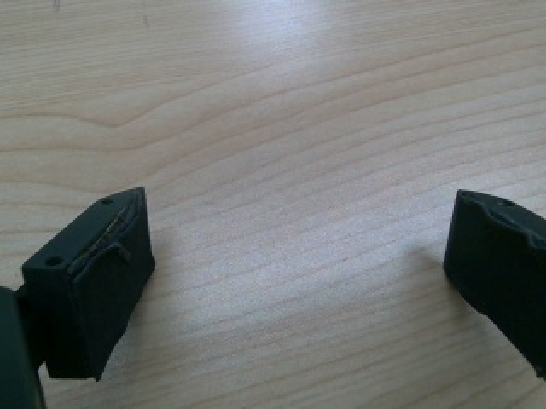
depth to point (205, 179) (millimeters) = 112
point (314, 379) or point (238, 200) nearer camera = point (314, 379)
nearest pick (point (304, 116), point (132, 350)) = point (132, 350)
point (53, 40) → point (238, 200) length (millimeters) = 101
